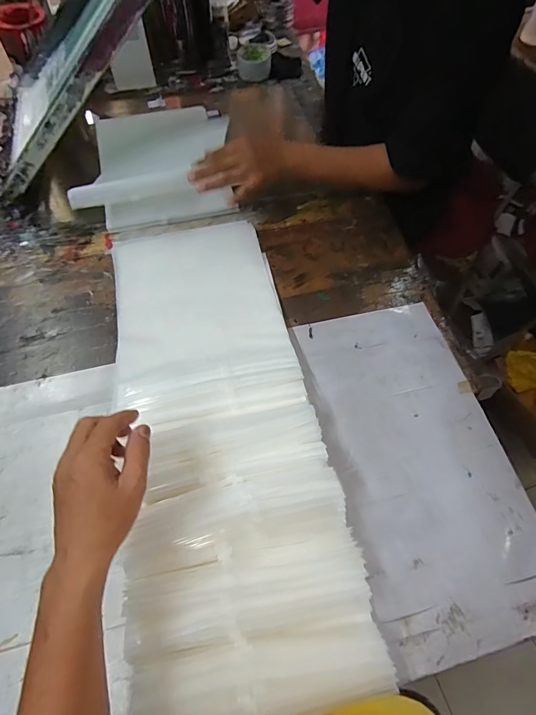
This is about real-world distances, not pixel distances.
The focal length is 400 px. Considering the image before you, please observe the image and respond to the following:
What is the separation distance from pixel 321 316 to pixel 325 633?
442 millimetres

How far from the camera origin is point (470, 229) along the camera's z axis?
1027 millimetres

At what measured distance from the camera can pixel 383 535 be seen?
1.626ft

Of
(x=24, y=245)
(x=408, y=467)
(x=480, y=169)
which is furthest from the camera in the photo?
(x=480, y=169)

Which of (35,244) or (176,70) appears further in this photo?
(176,70)

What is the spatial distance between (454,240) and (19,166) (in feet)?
3.26

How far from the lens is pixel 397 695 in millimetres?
381

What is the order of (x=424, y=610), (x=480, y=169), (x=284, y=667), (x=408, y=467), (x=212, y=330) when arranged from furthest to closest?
(x=480, y=169) → (x=212, y=330) → (x=408, y=467) → (x=424, y=610) → (x=284, y=667)

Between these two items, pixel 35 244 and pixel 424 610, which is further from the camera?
pixel 35 244

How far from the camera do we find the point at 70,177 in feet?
3.10

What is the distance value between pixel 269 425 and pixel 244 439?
3.7 centimetres

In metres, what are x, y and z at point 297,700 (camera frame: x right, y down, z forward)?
(0.028, 0.327, 0.379)

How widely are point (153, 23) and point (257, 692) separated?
133.3cm

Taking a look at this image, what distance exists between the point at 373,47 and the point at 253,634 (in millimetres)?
955

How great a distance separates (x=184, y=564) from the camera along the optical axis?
1.371 feet

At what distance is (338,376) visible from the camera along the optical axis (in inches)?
23.70

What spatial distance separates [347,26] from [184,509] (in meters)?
0.90

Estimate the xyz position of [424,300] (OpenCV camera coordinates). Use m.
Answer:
(0.271, -0.099, 0.688)

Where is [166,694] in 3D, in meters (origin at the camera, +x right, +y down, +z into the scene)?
(-0.095, 0.314, 0.371)

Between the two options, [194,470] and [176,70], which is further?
[176,70]

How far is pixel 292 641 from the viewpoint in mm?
401

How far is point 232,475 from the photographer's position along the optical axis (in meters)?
0.46

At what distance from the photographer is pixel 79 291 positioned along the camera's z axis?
68.0cm
